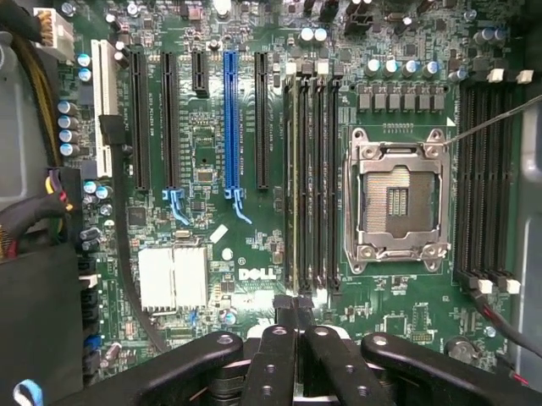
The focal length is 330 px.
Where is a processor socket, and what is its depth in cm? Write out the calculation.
Pixel: (395, 181)
Opposite edges: (397, 143), (397, 260)
Apparent size = 260 - 143 = 117 px
Real size ≈ 8.3 cm
Depth = focal length * real size / apparent size = 330 * 8.3 / 117 = 23.4 cm
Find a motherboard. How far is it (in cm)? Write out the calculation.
Pixel: (292, 169)
Opposite edges: (83, 189), (516, 179)
Apparent size = sqrt((516 - 83)^2 + (189 - 179)^2) = 433 px
Real size ≈ 30.5 cm
Depth = focal length * real size / apparent size = 330 * 30.5 / 433 = 23.2 cm
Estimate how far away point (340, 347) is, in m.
0.098
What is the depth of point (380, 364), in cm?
9.5
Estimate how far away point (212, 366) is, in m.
0.092
